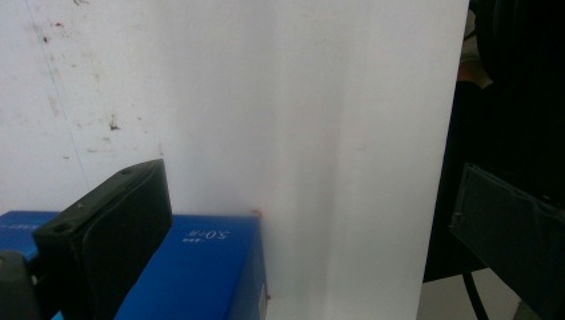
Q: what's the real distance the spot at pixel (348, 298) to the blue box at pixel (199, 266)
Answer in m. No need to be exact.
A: 0.15
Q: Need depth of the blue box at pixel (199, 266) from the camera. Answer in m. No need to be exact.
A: 0.19
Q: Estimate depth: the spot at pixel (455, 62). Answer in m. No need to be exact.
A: 0.19
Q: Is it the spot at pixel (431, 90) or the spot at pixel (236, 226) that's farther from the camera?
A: spot at pixel (236, 226)
